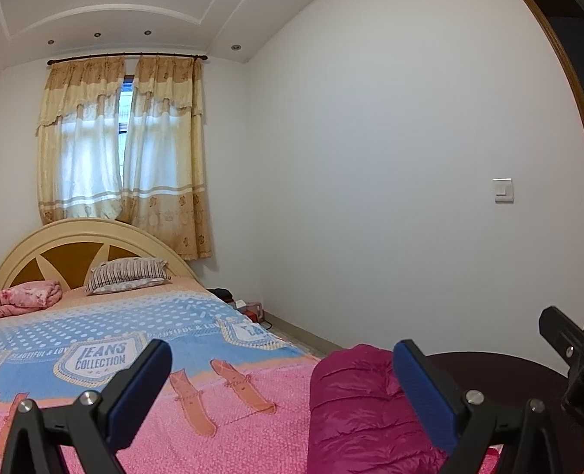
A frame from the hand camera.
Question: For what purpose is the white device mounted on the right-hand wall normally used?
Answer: It is normally used to turn a light or another electrical fixture on and off.

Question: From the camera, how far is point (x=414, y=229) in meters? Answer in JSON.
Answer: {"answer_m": 1.126}

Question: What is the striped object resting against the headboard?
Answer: The striped object is a pillow.

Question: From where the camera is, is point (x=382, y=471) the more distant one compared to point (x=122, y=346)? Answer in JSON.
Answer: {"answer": false}

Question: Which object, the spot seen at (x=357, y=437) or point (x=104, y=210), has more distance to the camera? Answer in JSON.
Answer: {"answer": "point (x=104, y=210)"}

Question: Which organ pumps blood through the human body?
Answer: The heart

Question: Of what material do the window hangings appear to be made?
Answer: They appear to be made of fabric.

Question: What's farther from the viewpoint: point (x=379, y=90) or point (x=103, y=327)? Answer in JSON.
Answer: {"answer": "point (x=379, y=90)"}

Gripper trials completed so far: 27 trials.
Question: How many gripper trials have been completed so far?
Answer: 27 trials

